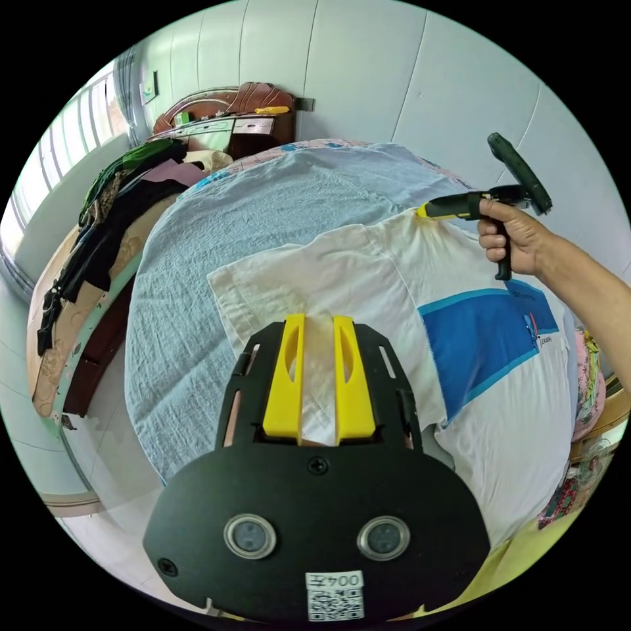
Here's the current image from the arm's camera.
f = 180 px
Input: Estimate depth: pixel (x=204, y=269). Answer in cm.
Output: 24.5
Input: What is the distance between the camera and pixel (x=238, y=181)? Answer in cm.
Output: 33.5
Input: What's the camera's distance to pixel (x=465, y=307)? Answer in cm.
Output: 26.1
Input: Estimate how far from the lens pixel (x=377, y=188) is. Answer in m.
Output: 0.401
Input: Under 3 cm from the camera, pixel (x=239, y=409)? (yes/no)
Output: No
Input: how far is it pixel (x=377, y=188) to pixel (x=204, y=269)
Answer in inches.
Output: 17.8
